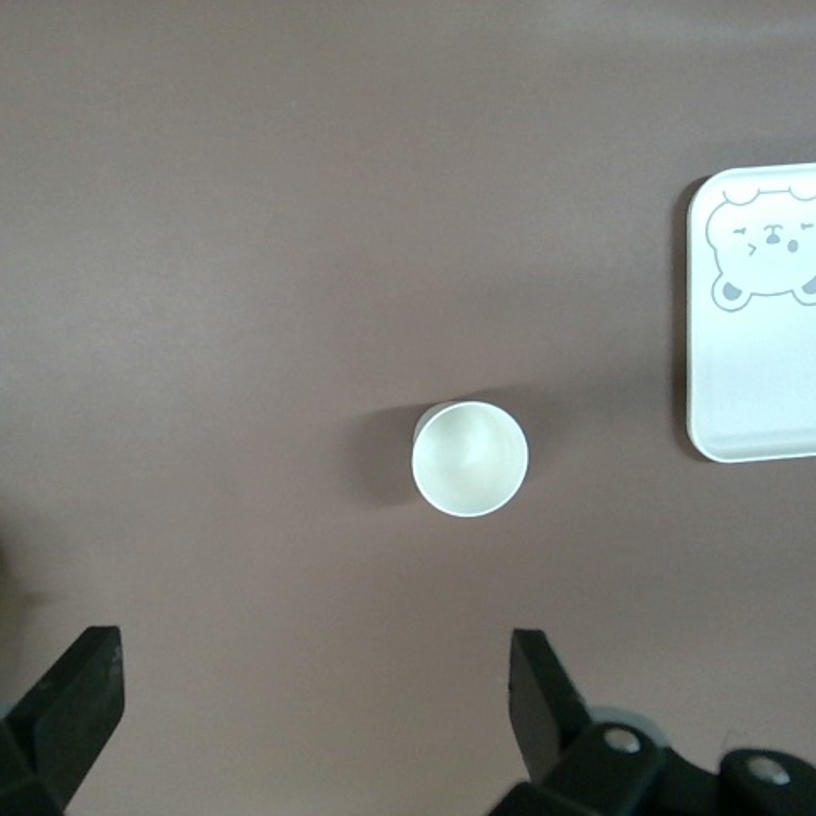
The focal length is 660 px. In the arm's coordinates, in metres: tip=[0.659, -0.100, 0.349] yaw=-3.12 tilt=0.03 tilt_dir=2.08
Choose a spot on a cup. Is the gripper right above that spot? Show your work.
Cup: at (471, 451)
Going straight down, the gripper lands at: (337, 441)
Gap right in the image ≈ 0.105 m
Gap up in the image ≈ -0.009 m
Image right, in the arm's axes = (cos(yaw), sin(yaw)) = (cos(-3.12), sin(-3.12)) = (-1.000, -0.022)
Image up, in the arm's axes = (-sin(yaw), cos(yaw)) = (0.022, -1.000)
Move = gap right × image right + gap up × image up = 0.105 × (-1.000, -0.022) + (-0.009) × (0.022, -1.000) = (-0.105, 0.007) m
Target = tip + move = (0.659, -0.100) + (-0.105, 0.007) = (0.554, -0.093) m
Distance to move = √((-0.105)² + 0.007²) = 0.105 m
Lined up (within 0.02 m)? 0.105 ≥ 0.02, so no
